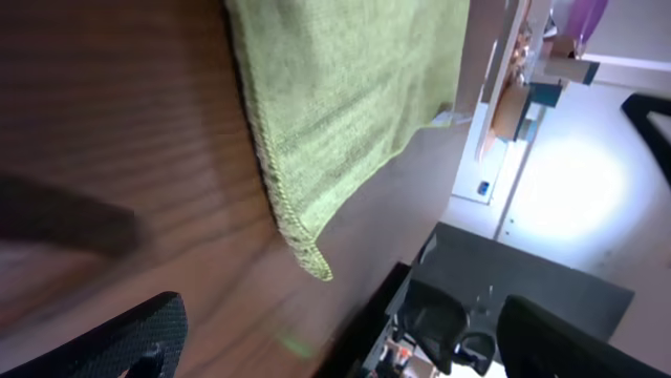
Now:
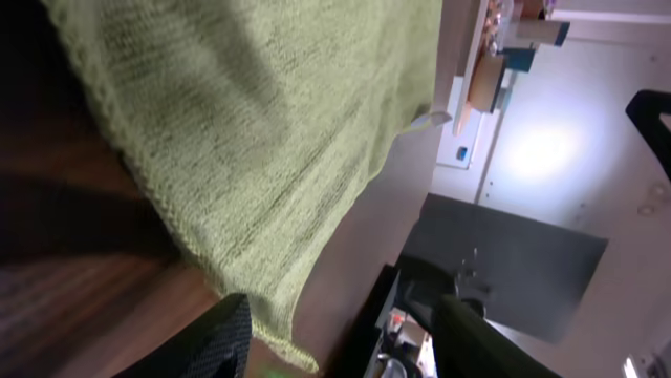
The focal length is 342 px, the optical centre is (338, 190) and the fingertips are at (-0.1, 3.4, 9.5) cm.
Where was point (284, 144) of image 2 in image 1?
[329, 77]
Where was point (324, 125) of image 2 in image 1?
[360, 79]
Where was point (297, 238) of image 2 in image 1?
[327, 172]
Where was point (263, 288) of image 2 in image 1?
[296, 200]
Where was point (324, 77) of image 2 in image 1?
[365, 34]
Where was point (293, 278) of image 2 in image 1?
[320, 207]
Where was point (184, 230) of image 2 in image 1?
[256, 102]
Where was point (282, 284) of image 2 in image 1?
[312, 205]
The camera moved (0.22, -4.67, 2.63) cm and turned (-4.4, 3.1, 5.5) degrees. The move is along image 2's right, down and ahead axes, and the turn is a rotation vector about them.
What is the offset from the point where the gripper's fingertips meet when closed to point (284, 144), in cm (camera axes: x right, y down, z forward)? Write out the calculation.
Match in image 1: (329, 77)
Lens distortion: small
Without the rotation = (329, 77) rotated by (4.4, -3.1, -5.5) degrees = (297, 49)
Shift in y = 49 - 144 = -95 px
Pixels from centre = 49 - 190 = -141 px
Depth = (focal length * move down - pixels from centre * move ahead) / shift = (342 * (-4.67) - (-141) * 2.63) / (-95) = (-1597.14 - (-370.83)) / (-95) = -1226.31 / (-95) = 12.9 cm
Right of the camera = (x - centre x) * depth / focal length = (284 - 338) * 12.9 / 342 = -2.0 cm
Down from the camera = (y - centre y) * depth / focal length = (144 - 190) * 12.9 / 342 = -1.7 cm
From the fingertips = (right, down, depth) - fingertips = (-2.0, -1.7, 12.9) - (-0.1, 3.4, 9.5) = (-1.9, -5.1, 3.4) cm
Would the fingertips close on that exact spot? no
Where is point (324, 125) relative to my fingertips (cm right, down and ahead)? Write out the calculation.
Match in image 1: (360, 79)
Lens distortion: small
Without the rotation = (360, 79) rotated by (4.4, -3.1, -5.5) degrees = (330, 49)
Shift in y = 49 - 125 = -76 px
Pixels from centre = 49 - 190 = -141 px
Depth = (focal length * move down - pixels from centre * move ahead) / shift = (342 * (-4.67) - (-141) * 2.63) / (-76) = (-1597.14 - (-370.83)) / (-76) = -1226.31 / (-76) = 16.1 cm
Right of the camera = (x - centre x) * depth / focal length = (324 - 338) * 16.1 / 342 = -0.7 cm
Down from the camera = (y - centre y) * depth / focal length = (125 - 190) * 16.1 / 342 = -3.1 cm
From the fingertips = (right, down, depth) - fingertips = (-0.7, -3.1, 16.1) - (-0.1, 3.4, 9.5) = (-0.6, -6.5, 6.6) cm
Would the fingertips close on that exact spot? no
